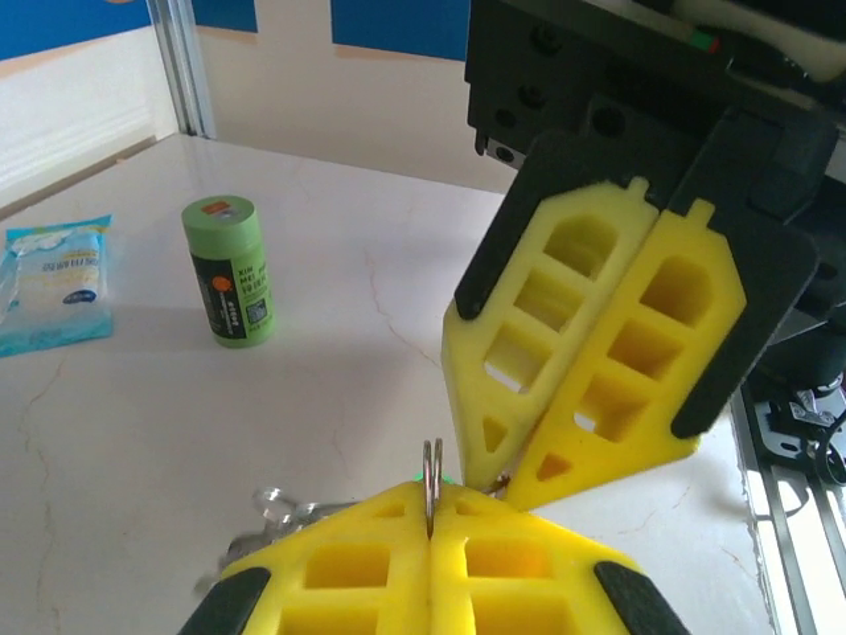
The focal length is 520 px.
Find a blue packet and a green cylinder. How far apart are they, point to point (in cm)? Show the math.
Blue packet: pixel (54, 304), depth ≈ 41.8 cm
Green cylinder: pixel (221, 225), depth ≈ 34.4 cm
Offset in the image plane ≈ 17.3 cm
Depth offset = 41.8 − 34.4 = 7.4 cm
Straight-line distance = √(offset in the image plane² + depth offset²) = √(17.3² + 7.4²) = 18.8 cm
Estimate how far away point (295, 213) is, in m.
0.58
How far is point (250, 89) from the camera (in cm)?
75.8
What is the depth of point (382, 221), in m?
0.57
